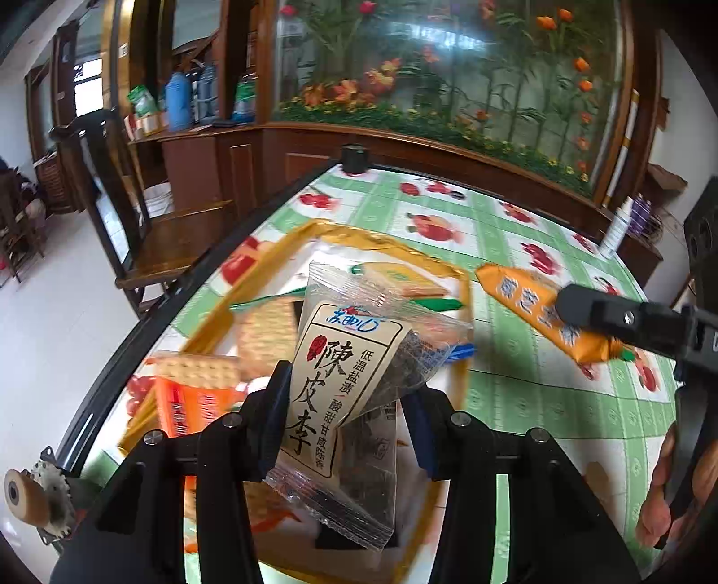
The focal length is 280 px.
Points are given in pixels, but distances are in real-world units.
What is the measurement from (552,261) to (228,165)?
55.61 inches

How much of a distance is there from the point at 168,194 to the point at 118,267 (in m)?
1.055

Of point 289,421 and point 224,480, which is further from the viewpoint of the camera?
point 289,421

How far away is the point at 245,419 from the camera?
0.254 feet

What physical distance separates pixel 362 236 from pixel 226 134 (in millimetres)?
1250

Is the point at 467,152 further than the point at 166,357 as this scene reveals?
Yes

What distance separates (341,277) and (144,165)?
81.85 inches

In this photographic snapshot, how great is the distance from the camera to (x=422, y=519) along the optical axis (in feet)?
0.407

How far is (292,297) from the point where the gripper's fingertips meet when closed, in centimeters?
8.8

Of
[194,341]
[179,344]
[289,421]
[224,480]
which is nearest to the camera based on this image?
[224,480]

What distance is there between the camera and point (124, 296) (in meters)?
1.207

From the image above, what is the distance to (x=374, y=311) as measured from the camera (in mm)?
107

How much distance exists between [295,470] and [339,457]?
2.0 centimetres

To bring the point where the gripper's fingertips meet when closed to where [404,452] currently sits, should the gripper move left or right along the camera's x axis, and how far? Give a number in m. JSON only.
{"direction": "right", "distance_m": 0.040}

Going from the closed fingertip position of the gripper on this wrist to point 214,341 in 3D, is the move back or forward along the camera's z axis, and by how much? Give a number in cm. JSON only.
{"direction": "forward", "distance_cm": 6.7}

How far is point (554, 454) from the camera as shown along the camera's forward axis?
52 mm

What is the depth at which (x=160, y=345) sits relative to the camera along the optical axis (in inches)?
8.09

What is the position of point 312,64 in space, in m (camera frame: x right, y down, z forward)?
(-0.157, -1.095, 0.976)

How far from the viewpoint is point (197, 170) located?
1.213 m

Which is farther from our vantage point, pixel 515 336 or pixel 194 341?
pixel 515 336

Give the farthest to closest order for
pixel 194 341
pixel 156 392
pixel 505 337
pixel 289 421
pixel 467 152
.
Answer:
pixel 467 152 > pixel 505 337 > pixel 194 341 > pixel 156 392 > pixel 289 421

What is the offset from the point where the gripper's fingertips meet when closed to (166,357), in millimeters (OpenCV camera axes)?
(-111, 4, 13)

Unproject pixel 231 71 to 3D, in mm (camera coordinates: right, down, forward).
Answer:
(-591, -1155, 992)

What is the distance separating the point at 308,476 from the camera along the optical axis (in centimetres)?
9.2

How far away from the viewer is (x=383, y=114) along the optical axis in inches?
42.38

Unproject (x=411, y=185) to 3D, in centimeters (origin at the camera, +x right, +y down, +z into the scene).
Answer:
(13.5, -22.3, 52.4)

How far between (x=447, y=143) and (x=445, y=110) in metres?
0.167
